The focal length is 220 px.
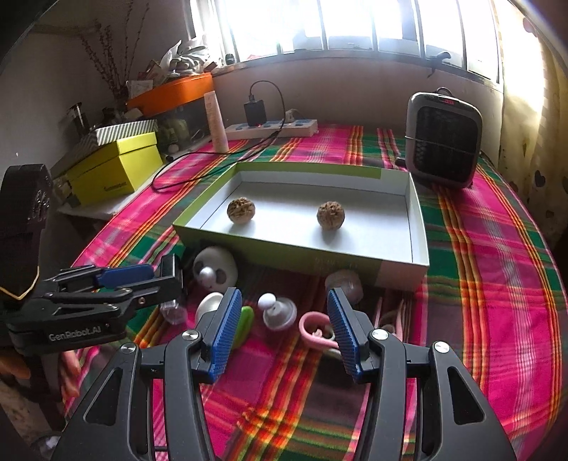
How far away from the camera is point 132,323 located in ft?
0.549

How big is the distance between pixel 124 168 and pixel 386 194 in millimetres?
495

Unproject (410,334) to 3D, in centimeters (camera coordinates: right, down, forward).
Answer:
(9.5, 7.1, 13.0)

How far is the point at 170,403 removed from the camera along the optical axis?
4.2cm

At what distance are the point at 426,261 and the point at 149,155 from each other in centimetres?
57.9

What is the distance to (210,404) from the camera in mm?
113

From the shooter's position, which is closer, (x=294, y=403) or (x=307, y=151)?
(x=294, y=403)

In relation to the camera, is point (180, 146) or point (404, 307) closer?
point (404, 307)

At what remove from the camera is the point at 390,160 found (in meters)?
0.330

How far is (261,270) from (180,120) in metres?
0.561

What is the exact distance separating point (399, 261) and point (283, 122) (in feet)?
1.426

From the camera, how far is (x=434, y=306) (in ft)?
0.460

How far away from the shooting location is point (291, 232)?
0.226 m

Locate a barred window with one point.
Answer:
(355, 21)

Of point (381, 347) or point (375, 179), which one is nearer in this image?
point (381, 347)

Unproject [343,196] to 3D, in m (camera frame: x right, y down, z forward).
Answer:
(0.075, -0.052, 0.259)

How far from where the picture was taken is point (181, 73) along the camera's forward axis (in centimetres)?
41.2

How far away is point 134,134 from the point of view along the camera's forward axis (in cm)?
38.8
